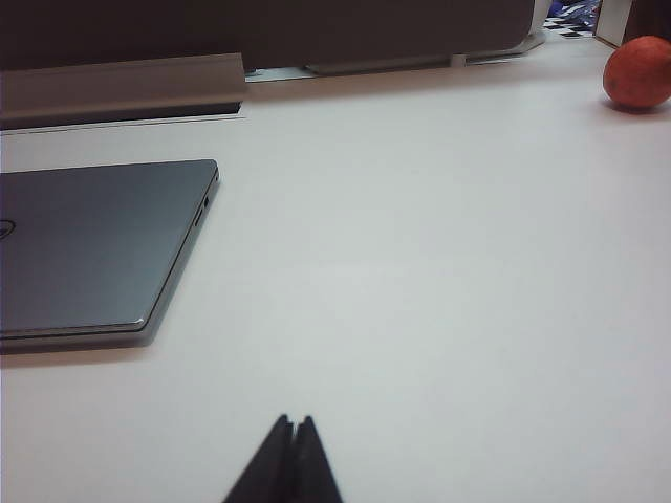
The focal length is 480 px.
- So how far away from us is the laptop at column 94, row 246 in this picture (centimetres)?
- 35.4 cm
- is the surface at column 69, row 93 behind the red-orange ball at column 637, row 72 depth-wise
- yes
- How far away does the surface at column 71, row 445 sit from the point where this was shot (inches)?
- 9.5 in
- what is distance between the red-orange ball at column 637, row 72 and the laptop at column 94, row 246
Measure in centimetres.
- 55.8 cm
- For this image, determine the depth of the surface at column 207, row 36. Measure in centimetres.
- 68.5 cm
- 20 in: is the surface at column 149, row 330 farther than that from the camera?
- no
